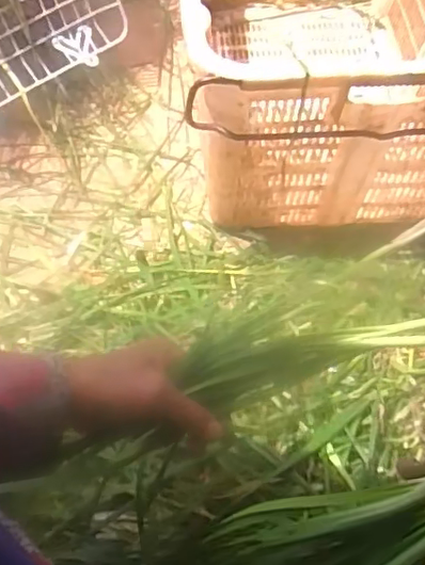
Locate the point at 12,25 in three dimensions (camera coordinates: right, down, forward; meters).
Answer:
(-0.333, -0.425, 1.001)

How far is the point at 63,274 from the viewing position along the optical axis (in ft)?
3.203

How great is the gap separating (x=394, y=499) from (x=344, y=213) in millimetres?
696

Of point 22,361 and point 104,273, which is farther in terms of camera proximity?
point 104,273

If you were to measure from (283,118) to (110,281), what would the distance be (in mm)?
367

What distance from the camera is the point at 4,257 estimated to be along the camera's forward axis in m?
0.995

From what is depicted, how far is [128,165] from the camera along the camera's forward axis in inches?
44.11

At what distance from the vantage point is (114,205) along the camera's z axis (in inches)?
41.94

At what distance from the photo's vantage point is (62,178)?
109.2cm

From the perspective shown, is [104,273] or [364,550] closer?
[364,550]

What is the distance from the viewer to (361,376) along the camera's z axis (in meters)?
0.890

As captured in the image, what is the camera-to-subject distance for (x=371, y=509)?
0.400m

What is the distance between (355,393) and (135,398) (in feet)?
1.507

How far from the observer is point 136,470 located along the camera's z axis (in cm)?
65.3

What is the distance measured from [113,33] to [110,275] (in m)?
0.453

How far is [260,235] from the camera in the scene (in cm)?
105.3

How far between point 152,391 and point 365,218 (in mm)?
701

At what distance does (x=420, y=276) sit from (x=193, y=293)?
0.374 m

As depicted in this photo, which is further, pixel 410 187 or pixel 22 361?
pixel 410 187

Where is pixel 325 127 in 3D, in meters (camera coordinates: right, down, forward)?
(0.144, -0.202, 0.817)

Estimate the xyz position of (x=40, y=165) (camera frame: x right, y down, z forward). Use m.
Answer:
(-0.315, -0.212, 1.101)
